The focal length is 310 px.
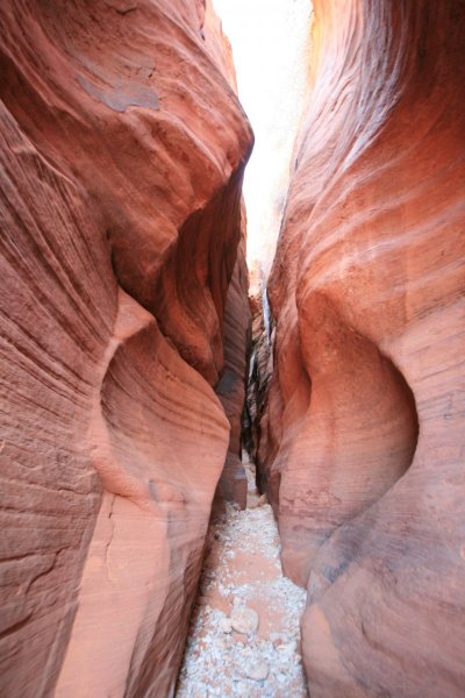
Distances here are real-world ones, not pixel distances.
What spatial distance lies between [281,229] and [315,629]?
245 inches

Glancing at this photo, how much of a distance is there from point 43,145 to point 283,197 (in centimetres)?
1470

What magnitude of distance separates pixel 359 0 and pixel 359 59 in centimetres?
133

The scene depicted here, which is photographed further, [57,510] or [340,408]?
[340,408]

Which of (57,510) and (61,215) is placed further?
(61,215)

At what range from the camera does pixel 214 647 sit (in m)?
2.38

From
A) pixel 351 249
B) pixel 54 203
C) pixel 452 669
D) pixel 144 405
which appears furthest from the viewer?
pixel 351 249

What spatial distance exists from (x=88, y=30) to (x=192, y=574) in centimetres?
477

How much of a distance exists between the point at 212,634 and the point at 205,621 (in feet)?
0.51

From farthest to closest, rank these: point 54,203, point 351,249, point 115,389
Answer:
point 351,249 → point 115,389 → point 54,203

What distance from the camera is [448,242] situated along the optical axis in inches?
103

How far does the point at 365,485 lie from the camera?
299 centimetres

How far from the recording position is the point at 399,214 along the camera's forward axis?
3.06 m

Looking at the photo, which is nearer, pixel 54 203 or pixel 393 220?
pixel 54 203

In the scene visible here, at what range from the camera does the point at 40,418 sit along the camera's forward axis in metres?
1.58

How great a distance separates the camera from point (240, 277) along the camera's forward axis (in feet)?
29.9

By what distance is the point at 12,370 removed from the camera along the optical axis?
145 cm

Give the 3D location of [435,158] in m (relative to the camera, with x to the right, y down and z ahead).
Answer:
(1.90, -1.78, 2.89)

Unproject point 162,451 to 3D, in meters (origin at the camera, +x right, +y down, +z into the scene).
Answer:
(-0.64, 0.94, 2.81)

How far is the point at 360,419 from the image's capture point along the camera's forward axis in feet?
10.8

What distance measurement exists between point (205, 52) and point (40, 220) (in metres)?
3.21

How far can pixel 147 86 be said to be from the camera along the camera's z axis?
295 cm

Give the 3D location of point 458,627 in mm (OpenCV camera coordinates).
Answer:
(1107, 1363, 1512)
